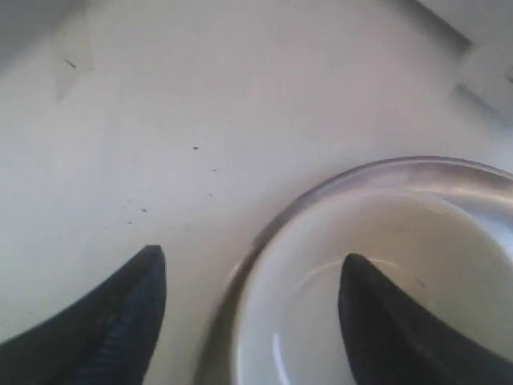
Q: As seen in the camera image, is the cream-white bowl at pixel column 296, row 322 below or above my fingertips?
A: below
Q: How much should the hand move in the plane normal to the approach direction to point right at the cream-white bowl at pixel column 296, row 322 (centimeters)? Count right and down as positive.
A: (2, 6)
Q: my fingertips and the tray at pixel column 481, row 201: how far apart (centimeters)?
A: 14
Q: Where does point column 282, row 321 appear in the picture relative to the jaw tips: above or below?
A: below
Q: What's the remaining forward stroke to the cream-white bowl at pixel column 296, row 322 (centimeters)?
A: 5
